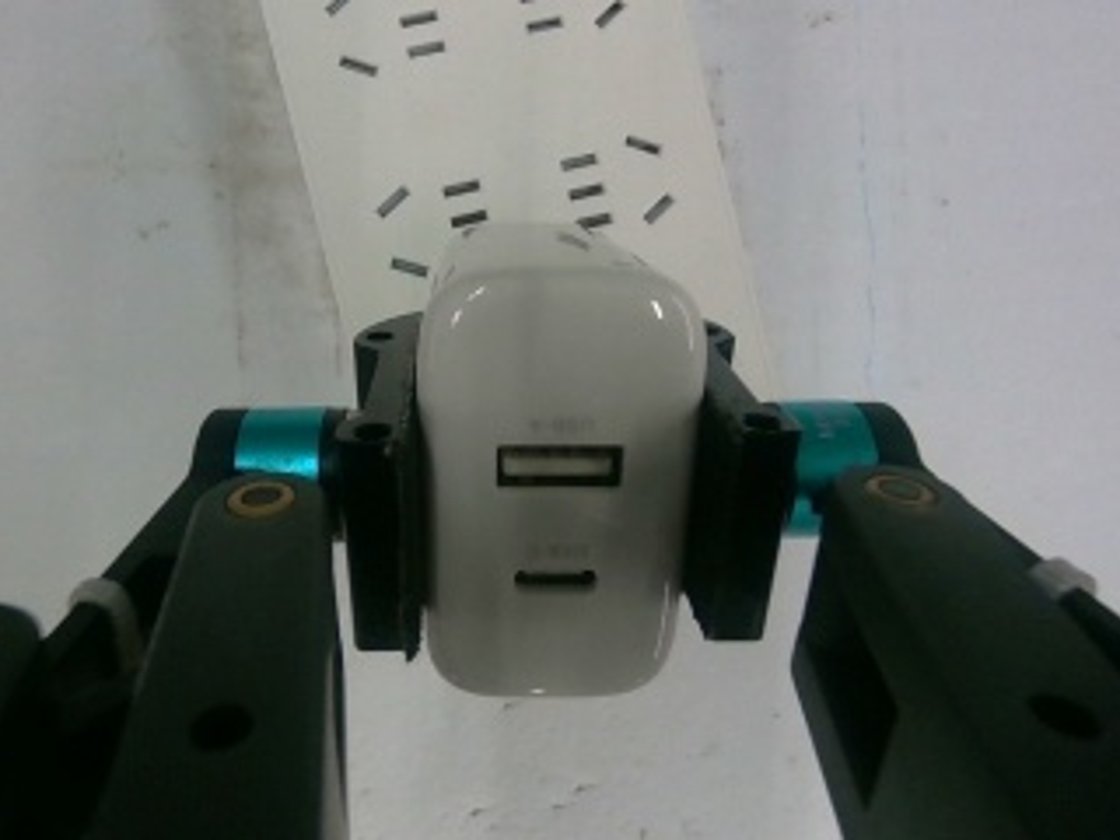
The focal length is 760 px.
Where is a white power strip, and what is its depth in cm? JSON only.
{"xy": [516, 113], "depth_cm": 15.7}
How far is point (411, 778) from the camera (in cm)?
18.5
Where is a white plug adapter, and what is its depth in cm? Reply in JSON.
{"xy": [561, 330], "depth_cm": 8.7}
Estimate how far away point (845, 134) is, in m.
0.195
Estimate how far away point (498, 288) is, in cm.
8.6
